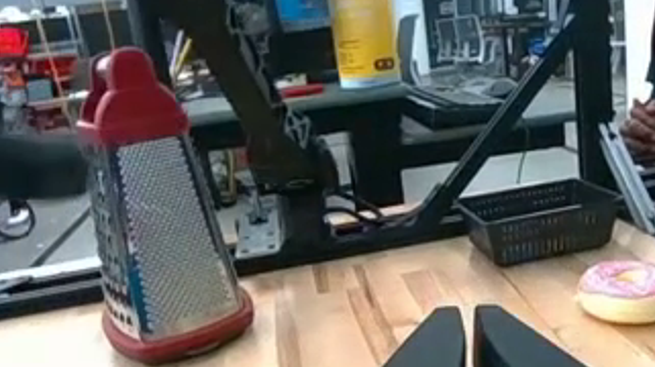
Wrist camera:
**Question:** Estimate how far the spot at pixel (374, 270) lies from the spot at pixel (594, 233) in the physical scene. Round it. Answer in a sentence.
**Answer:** Between the spot at pixel (594, 233) and the spot at pixel (374, 270), the distance is 0.24 m.

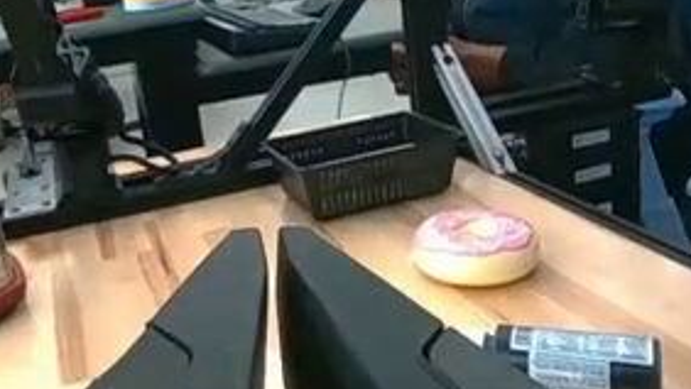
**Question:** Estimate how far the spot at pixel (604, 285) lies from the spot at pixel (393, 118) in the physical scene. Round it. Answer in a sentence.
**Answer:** Between the spot at pixel (393, 118) and the spot at pixel (604, 285), the distance is 0.31 m.

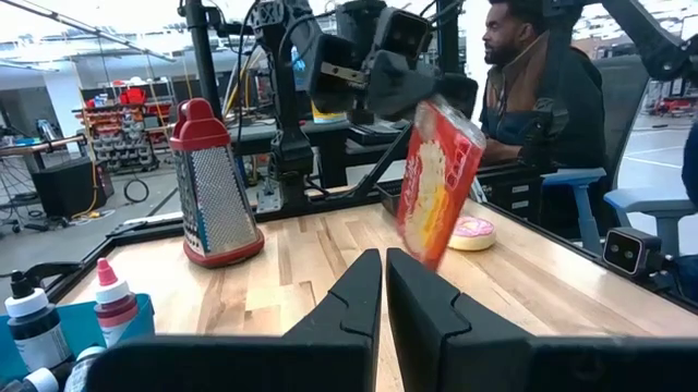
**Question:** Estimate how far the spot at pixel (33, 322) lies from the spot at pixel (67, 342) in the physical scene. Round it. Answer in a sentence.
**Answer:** Between the spot at pixel (67, 342) and the spot at pixel (33, 322), the distance is 0.04 m.

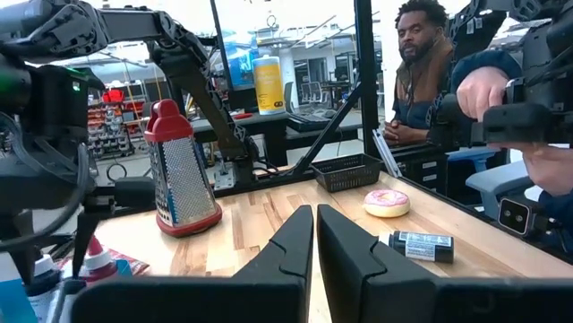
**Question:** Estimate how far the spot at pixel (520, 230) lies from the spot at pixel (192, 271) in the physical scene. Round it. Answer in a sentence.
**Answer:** Between the spot at pixel (192, 271) and the spot at pixel (520, 230), the distance is 0.48 m.

